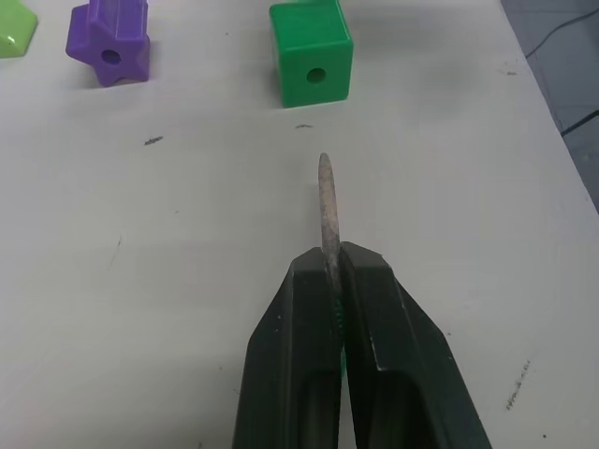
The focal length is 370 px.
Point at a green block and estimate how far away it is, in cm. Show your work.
Pixel: (312, 52)
Opposite edges: (277, 56), (353, 45)
Size in pixels = √((353 − 277)² + (56 − 45)²) = 77 px
True size ≈ 2.9 cm
Depth = focal length × true size / size in pixels = 370 × 2.9 / 77 = 13.9 cm
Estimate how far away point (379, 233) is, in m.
0.126
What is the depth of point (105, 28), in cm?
14.8
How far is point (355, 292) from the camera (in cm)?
7.3
